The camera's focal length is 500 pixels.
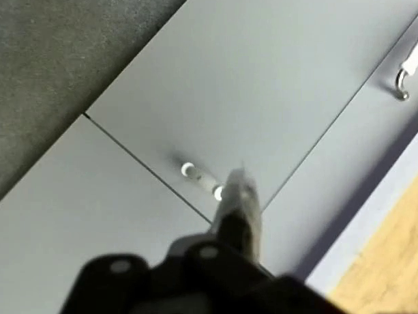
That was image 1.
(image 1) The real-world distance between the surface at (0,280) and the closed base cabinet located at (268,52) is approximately 53cm.
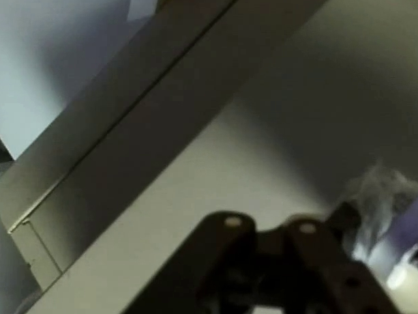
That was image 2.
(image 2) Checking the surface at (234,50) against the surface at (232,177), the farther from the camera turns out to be the surface at (234,50).
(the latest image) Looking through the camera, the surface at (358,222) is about 13cm away.
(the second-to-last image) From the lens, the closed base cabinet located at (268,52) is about 69cm away.
